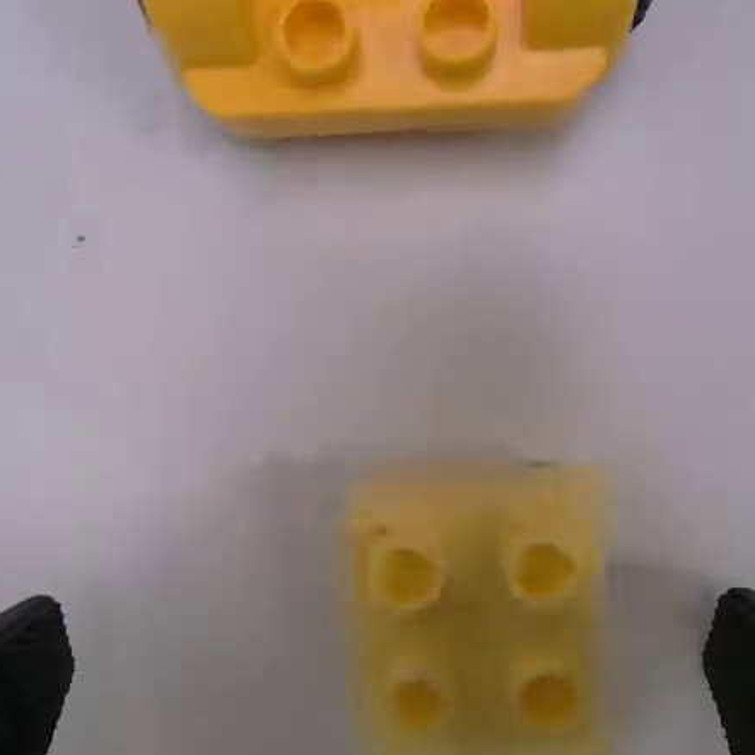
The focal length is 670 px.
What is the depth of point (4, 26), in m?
0.104
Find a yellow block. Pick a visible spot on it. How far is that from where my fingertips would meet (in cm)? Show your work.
Where the fingertips would meet: pixel (390, 631), depth ≈ 9.5 cm
Yellow block: pixel (282, 53), depth ≈ 7.9 cm
Ahead = object depth - fingertip depth = 7.9 - 9.5 = -1.6 cm
Right of the fingertips ≈ -1.3 cm
Down from the fingertips ≈ -7.4 cm
Total distance = sqrt(ahead^2 + right^2 + down^2) = sqrt((-1.6)^2 + (-1.3)^2 + (-7.4)^2) = 7.7 cm
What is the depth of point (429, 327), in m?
0.102
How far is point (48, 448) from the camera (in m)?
0.111
